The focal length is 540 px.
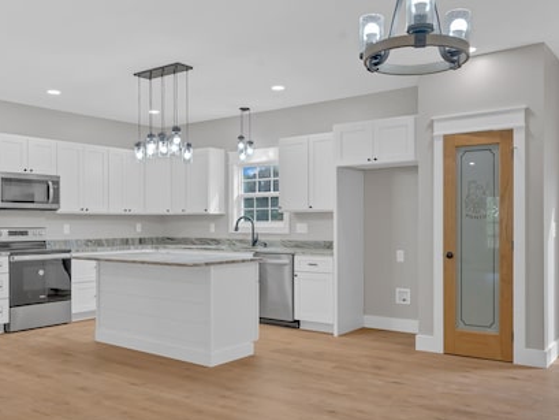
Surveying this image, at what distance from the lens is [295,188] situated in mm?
6452

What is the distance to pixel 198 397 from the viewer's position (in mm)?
3672

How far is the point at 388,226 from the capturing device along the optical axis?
614 centimetres

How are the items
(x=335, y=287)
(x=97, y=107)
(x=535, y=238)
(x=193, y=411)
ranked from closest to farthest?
(x=193, y=411)
(x=535, y=238)
(x=335, y=287)
(x=97, y=107)

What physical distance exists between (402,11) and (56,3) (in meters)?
2.36

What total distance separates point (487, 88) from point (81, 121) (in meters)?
5.14

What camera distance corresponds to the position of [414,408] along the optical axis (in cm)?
346

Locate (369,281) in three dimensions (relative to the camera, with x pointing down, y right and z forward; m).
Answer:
(0.83, 1.04, 6.28)

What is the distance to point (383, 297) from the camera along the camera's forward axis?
6186 mm

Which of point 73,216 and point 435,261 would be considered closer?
point 435,261

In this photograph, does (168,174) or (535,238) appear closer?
(535,238)

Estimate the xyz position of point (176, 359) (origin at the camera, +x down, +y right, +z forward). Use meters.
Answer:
(1.28, -0.88, 4.66)

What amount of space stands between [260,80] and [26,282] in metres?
3.42

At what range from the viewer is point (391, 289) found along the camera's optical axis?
6118 millimetres

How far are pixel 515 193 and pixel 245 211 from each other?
3819 millimetres

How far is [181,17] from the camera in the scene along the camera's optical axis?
3.94 m

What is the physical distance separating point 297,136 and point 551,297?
3433 millimetres

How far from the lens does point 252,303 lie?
4802mm

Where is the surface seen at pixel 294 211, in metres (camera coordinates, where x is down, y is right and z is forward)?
(0.02, 0.18, 6.54)

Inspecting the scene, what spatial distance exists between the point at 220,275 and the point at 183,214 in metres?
3.28

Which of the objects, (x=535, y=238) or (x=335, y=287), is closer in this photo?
(x=535, y=238)

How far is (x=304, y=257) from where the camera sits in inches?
240

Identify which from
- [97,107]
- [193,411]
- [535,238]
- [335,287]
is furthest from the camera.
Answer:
[97,107]
